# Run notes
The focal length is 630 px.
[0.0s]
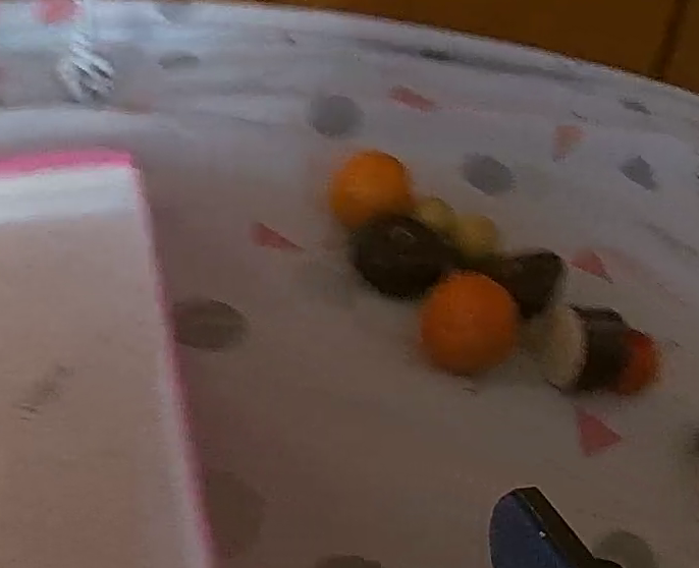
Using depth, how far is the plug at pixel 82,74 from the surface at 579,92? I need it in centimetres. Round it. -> Between the plug at pixel 82,74 and the surface at 579,92, the distance is 40 cm.
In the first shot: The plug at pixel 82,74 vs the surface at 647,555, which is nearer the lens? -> Comparing the plug at pixel 82,74 with the surface at 647,555, the nearer to the camera is the surface at 647,555.
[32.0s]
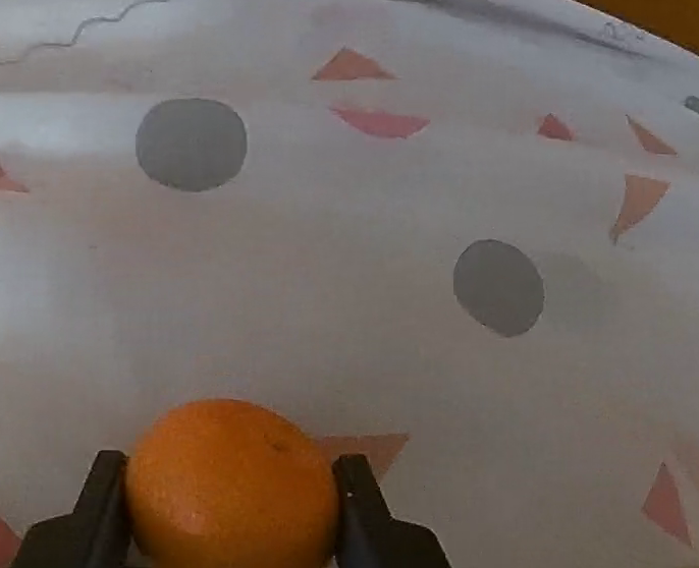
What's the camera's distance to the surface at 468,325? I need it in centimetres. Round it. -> In camera coordinates, the surface at 468,325 has a depth of 18 cm.
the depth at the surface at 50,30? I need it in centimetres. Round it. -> The distance between the lens and the surface at 50,30 is 19 cm.
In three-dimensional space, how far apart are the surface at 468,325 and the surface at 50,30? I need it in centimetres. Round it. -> As the crow flies, the surface at 468,325 to the surface at 50,30 is 18 cm.
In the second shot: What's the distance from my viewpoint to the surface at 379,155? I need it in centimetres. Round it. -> Relative to the camera, the surface at 379,155 sits at a depth of 18 cm.
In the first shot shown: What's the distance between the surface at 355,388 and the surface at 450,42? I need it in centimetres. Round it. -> The 3D distance between the surface at 355,388 and the surface at 450,42 comes to 37 cm.
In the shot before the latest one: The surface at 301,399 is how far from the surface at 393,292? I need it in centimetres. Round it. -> The estimated distance from the surface at 301,399 to the surface at 393,292 is 7 cm.
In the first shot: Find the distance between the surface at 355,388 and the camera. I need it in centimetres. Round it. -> The z-distance from the camera to the surface at 355,388 is 23 cm.
